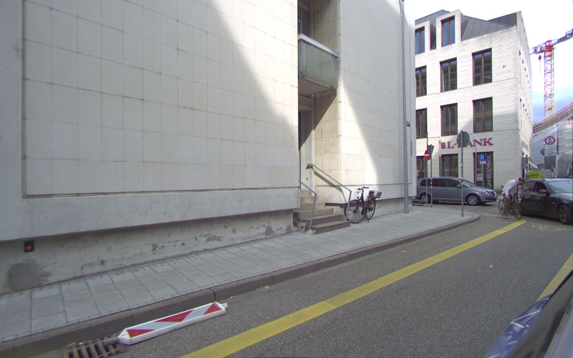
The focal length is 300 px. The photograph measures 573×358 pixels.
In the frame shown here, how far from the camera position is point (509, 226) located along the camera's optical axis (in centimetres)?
904

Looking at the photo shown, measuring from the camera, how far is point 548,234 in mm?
7685

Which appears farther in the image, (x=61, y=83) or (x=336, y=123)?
(x=336, y=123)

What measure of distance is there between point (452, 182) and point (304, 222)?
14.9 metres

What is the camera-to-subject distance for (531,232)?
7.99 meters

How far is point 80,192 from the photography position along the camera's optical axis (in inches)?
171

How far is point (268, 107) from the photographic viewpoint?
22.8ft

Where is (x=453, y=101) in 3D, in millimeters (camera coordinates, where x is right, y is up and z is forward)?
(14191, 5935, 24667)

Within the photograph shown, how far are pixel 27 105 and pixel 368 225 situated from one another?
7926 millimetres

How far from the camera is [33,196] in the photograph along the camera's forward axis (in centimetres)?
398

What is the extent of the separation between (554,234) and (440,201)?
468 inches

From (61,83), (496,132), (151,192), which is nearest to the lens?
(61,83)

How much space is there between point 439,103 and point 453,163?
23.5 feet

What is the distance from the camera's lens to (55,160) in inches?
163

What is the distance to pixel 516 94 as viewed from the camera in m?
21.7

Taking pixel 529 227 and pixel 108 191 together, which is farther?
pixel 529 227

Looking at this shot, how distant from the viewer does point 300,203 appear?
766 centimetres

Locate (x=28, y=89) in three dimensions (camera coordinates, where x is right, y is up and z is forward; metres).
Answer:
(-3.39, 1.10, 3.94)

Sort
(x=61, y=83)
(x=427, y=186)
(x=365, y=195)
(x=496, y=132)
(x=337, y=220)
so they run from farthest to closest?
(x=496, y=132), (x=427, y=186), (x=365, y=195), (x=337, y=220), (x=61, y=83)

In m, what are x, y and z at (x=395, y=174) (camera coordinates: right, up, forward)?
(4.43, 0.04, 11.65)

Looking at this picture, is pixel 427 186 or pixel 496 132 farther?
pixel 496 132

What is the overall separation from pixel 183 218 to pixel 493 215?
1229 cm

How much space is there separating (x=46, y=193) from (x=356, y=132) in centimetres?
810
